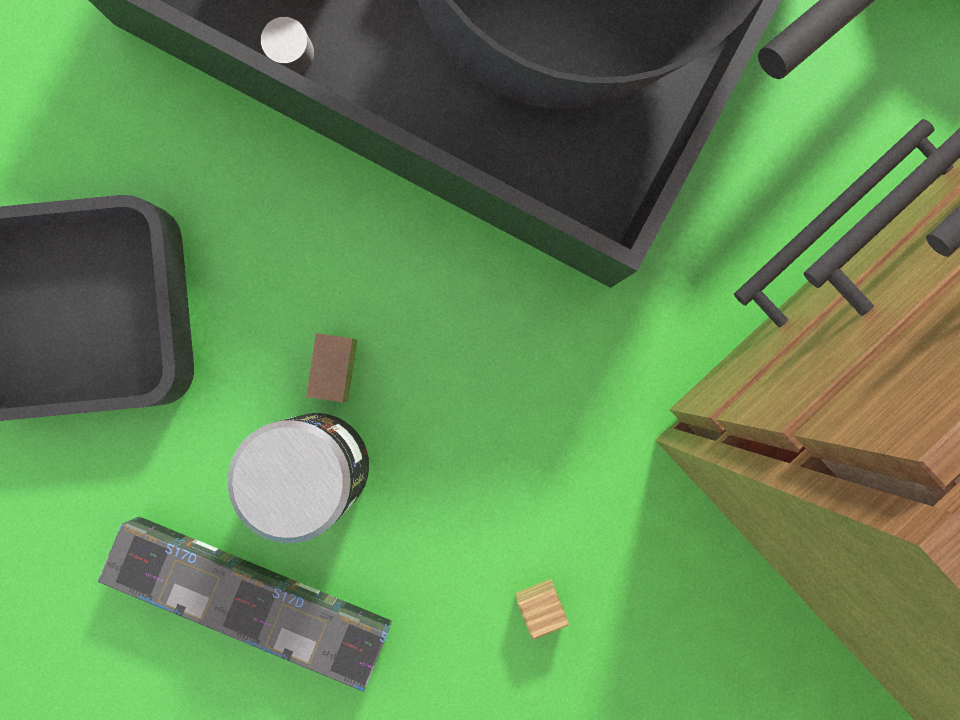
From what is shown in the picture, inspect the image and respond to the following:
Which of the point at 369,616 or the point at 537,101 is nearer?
the point at 537,101

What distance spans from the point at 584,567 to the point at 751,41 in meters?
0.365

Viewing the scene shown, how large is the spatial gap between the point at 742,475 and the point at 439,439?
0.279 m

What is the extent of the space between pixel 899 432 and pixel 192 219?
52.4 centimetres

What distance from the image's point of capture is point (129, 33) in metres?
0.704

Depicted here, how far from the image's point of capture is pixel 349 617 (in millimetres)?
666

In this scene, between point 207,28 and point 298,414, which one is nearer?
point 207,28

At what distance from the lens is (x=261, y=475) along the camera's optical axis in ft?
1.940

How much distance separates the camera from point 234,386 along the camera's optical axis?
0.702 metres

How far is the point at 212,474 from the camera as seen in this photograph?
0.701m

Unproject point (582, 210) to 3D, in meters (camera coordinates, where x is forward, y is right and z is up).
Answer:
(0.700, 0.073, 0.106)

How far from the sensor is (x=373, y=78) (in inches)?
27.60

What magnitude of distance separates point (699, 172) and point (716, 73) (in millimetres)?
81

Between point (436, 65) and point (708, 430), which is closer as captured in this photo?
point (708, 430)

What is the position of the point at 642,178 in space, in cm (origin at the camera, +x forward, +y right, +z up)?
(70.0, 11.5, 12.9)

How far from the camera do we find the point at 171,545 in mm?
665

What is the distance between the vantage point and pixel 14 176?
0.703 meters
